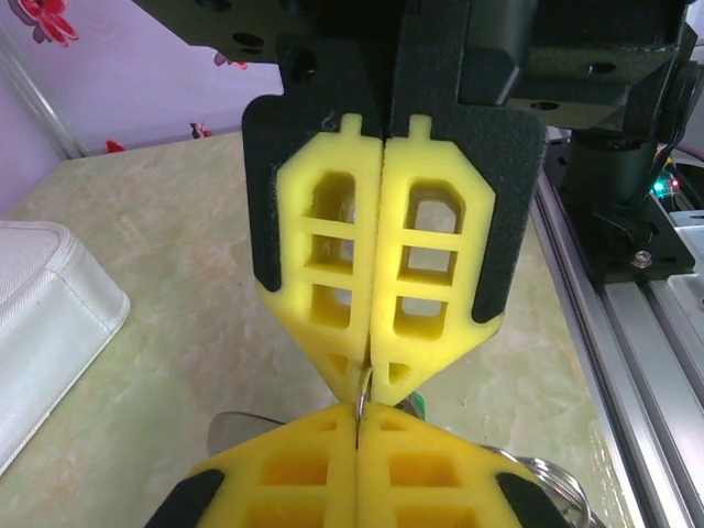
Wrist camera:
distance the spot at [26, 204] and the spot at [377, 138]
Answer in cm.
74.9 cm.
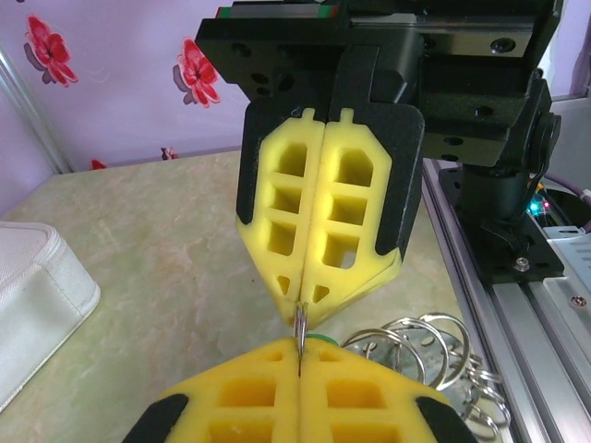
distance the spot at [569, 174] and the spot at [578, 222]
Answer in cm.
10.4 cm.
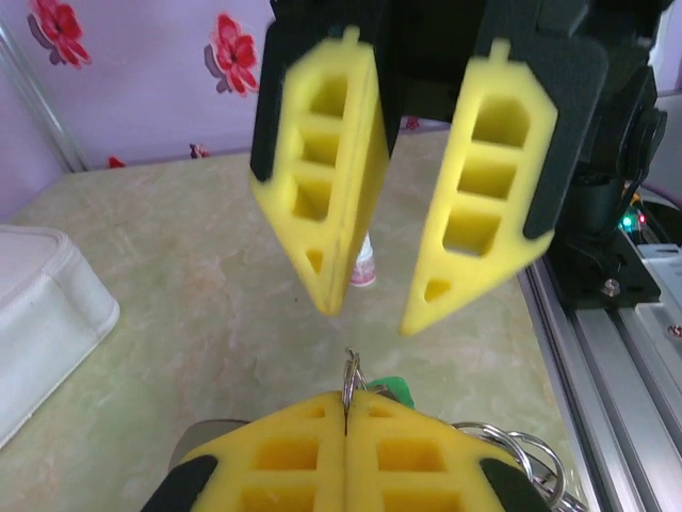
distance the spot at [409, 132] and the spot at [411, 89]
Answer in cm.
55.0 cm.
